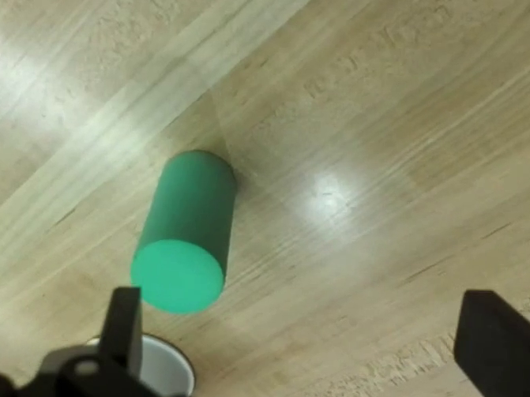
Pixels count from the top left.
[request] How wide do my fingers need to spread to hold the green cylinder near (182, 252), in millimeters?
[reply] 35 millimeters.
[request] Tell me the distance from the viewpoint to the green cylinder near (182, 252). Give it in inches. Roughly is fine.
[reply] 8 inches.
